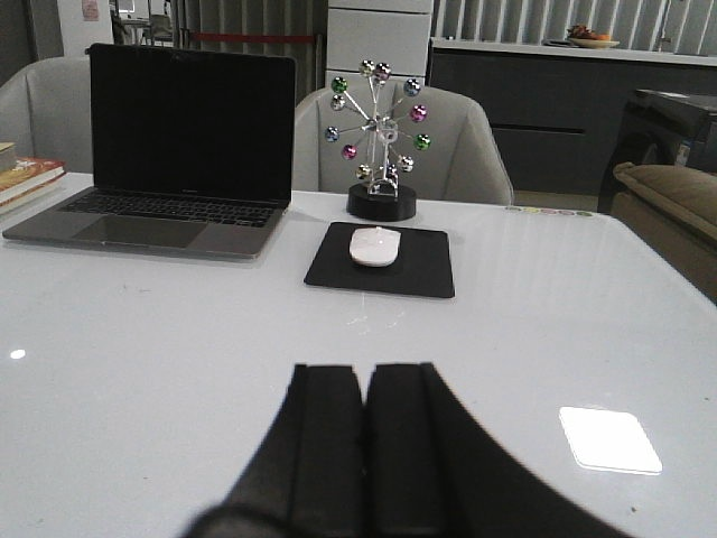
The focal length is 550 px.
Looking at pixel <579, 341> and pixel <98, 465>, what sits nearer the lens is pixel <98, 465>.
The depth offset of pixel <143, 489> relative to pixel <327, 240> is -37.7 centimeters.
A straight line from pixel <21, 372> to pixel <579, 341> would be 47.0 centimeters long.
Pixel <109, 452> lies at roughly 35.6 centimeters from the camera.
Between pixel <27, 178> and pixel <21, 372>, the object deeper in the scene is pixel <27, 178>.
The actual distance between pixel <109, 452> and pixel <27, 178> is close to 55.1 centimeters.
